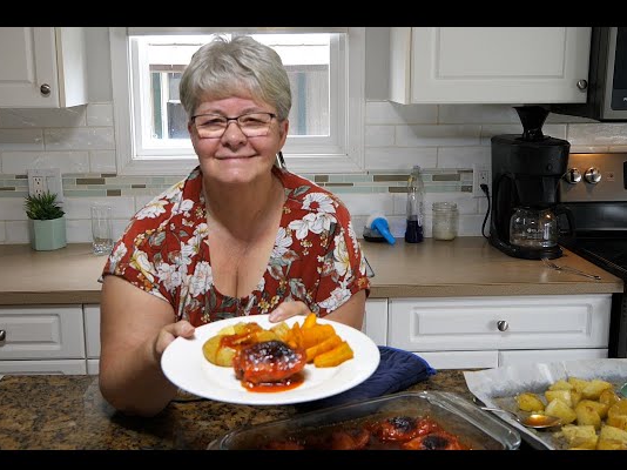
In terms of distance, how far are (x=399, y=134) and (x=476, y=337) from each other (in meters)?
0.91

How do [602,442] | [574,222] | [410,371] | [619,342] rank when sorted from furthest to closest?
[574,222] → [619,342] → [410,371] → [602,442]

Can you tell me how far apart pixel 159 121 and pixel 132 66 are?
0.80 feet

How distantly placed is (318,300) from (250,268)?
0.16 metres

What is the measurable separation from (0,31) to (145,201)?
819mm

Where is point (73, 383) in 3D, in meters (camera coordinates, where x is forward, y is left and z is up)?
(1.48, 0.45, -0.28)

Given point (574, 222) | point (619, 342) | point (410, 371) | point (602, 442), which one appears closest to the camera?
point (602, 442)

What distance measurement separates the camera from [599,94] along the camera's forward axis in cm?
268

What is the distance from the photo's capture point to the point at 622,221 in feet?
10.1

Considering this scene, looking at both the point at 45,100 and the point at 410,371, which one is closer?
the point at 410,371

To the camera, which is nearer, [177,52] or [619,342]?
[619,342]

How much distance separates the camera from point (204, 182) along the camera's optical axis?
5.60ft

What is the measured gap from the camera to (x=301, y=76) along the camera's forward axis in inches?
125

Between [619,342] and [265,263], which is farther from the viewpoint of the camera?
[619,342]

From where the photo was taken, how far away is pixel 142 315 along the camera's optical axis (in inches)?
58.5

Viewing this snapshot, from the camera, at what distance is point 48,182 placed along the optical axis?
3.04 metres

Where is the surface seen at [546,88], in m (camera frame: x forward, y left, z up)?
(2.75, -0.81, 0.51)

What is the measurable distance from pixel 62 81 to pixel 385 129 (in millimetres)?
1223

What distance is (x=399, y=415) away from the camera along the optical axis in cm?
120

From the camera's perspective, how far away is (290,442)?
3.64ft

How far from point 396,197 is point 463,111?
0.43 meters

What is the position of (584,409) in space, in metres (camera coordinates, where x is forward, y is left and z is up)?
(1.25, -0.43, -0.27)

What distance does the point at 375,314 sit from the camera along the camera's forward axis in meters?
2.56
